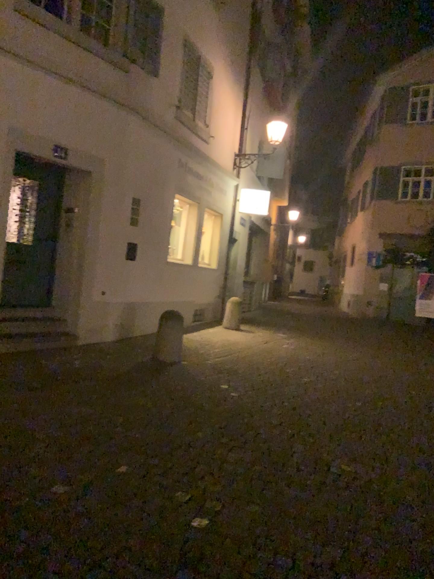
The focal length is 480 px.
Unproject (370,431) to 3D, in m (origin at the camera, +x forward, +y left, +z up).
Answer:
(4.74, -1.51, -1.46)

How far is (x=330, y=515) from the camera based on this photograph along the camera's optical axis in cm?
305

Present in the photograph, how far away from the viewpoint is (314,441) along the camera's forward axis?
4328mm

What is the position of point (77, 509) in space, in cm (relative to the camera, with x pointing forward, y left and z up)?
(271, 78, -126)

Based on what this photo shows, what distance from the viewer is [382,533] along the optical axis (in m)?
2.92

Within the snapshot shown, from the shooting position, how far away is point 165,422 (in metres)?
4.22

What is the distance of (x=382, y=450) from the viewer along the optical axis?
4309 millimetres

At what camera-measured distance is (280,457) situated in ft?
12.7

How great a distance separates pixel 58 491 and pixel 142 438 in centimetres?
101

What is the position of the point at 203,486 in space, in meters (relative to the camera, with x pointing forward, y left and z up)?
(3.19, 0.08, -1.34)

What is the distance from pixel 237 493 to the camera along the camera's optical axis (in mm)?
3168

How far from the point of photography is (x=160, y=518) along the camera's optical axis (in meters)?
2.75

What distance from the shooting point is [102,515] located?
2676 mm

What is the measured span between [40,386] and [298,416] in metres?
2.57
